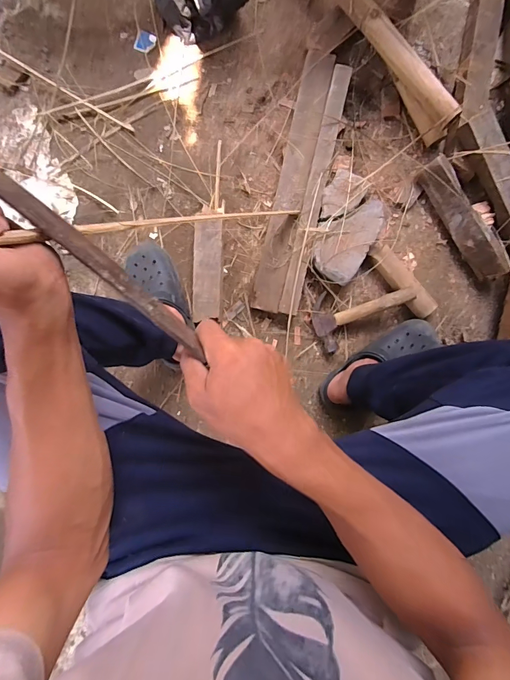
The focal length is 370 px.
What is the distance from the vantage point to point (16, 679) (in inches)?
9.82

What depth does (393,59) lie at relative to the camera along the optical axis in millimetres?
711

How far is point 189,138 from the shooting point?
2.651ft

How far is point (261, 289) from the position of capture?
0.791 metres

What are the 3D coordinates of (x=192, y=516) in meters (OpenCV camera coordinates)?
(-0.070, 0.198, 0.440)

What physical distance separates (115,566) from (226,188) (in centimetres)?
69.9

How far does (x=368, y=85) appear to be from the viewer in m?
0.785

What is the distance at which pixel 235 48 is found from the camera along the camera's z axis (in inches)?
31.13

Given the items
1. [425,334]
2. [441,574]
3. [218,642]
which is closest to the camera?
[218,642]

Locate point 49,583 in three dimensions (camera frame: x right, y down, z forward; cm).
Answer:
(-16.2, 19.1, 31.5)

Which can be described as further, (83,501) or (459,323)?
(459,323)

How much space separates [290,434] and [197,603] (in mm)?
158

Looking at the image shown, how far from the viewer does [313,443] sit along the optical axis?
1.011 feet

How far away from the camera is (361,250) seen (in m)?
0.744

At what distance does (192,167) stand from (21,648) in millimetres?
801

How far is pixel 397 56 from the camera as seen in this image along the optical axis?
704mm

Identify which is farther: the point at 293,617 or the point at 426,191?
the point at 426,191

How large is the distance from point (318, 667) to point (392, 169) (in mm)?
844

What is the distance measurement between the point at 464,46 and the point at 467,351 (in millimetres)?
720

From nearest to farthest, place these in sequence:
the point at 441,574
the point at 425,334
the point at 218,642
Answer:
1. the point at 218,642
2. the point at 441,574
3. the point at 425,334

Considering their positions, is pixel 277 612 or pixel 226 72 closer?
pixel 277 612

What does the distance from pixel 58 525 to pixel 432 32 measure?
1.106m

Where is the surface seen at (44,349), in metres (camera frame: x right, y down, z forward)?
(-0.150, 0.006, 0.273)
